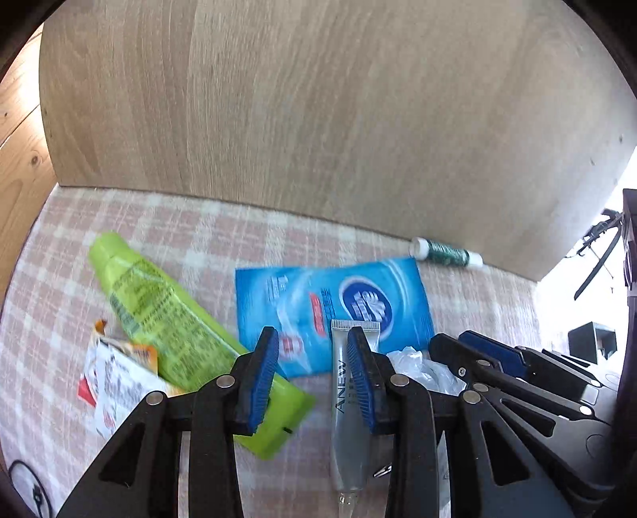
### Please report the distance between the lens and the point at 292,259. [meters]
The point at 292,259 appears at a camera distance of 0.150 meters.

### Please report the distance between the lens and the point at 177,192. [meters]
The point at 177,192 appears at a camera distance of 0.154 meters.

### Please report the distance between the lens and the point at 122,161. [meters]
The point at 122,161 appears at a camera distance of 0.127 meters.

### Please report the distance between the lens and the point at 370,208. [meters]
The point at 370,208 appears at a camera distance of 0.162 meters.

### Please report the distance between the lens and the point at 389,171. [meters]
The point at 389,171 appears at a camera distance of 0.138 meters.

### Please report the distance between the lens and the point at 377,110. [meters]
The point at 377,110 appears at a camera distance of 0.108 meters.

